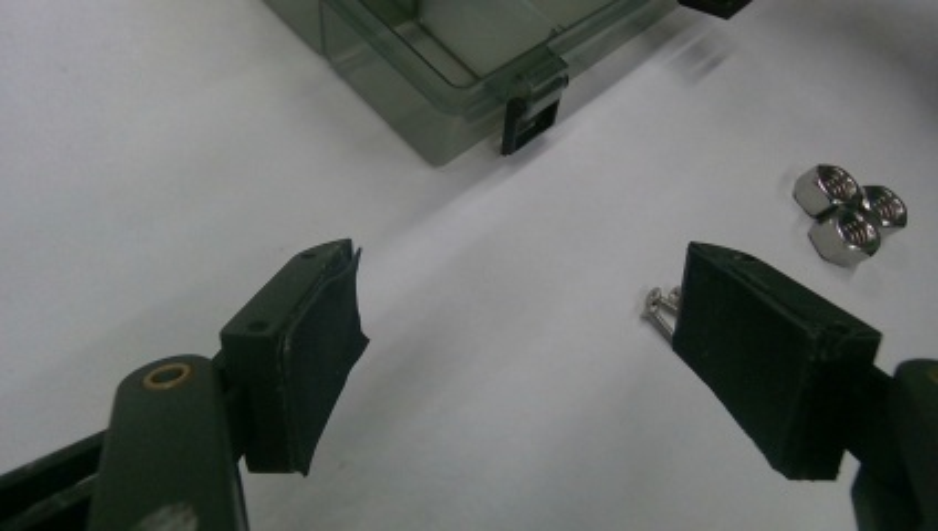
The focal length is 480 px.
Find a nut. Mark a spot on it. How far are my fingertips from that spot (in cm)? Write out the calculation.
Where the fingertips would meet: at (512, 274), depth ≈ 11.2 cm
Nut: at (846, 235), depth ≈ 18.8 cm
Forward = object depth − fingertip depth = 18.8 − 11.2 = 7.6 cm
Right of the fingertips ≈ 13.9 cm
Down from the fingertips ≈ -1.4 cm
Straight-line distance = √(forward² + right² + down²) = √(7.6² + 13.9² + (-1.4)²) = 15.9 cm
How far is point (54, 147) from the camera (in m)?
0.148
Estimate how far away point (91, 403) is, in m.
0.122
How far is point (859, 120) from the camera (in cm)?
23.9
